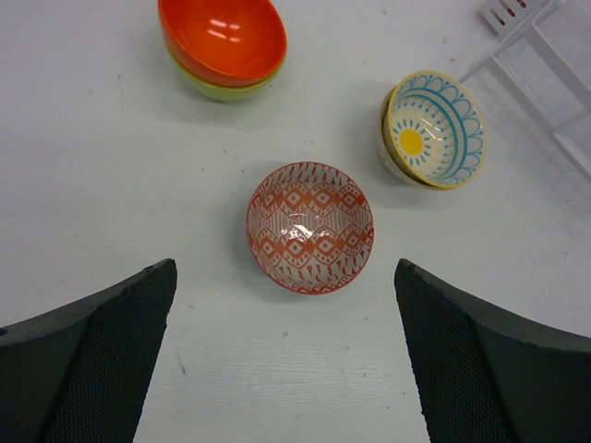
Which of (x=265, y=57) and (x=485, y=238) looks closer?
(x=265, y=57)

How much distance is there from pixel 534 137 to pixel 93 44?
53.4 cm

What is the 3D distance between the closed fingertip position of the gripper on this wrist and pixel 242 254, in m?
0.205

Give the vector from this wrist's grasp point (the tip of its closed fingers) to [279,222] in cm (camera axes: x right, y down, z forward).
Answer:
(-1.3, -2.6, 20.2)

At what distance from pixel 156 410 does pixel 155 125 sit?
0.259 metres

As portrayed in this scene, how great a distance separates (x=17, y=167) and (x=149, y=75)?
5.72 inches

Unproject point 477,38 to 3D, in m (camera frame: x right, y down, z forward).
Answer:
(0.239, -0.253, 0.483)

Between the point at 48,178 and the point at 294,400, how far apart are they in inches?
11.79

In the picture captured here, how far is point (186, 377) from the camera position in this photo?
0.316 metres

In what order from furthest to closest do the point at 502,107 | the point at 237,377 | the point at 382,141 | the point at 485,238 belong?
the point at 502,107 → the point at 485,238 → the point at 382,141 → the point at 237,377

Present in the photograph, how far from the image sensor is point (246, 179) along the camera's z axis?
362 mm

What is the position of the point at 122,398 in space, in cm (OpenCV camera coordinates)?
(-5.2, 5.1, 10.4)

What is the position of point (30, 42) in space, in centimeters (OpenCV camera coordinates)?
(-25.2, -16.9, 33.1)

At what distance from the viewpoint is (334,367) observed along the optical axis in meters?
0.351

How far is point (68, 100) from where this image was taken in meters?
0.331

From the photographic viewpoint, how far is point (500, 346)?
0.072m

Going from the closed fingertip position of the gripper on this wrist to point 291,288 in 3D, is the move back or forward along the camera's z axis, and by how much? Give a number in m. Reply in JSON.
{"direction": "forward", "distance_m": 0.150}

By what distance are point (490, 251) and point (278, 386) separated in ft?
0.946

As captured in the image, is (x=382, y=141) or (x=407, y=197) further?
(x=407, y=197)

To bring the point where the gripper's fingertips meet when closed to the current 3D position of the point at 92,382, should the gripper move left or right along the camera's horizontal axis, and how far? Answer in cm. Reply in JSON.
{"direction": "left", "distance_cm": 4.4}

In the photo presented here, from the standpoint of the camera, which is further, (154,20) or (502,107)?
(502,107)

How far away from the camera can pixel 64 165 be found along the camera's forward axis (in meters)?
0.320

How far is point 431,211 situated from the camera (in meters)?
0.413

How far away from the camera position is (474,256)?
417 millimetres

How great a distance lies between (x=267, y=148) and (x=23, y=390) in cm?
32.7

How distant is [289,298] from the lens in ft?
1.156

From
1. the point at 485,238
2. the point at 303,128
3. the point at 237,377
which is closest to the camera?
the point at 237,377
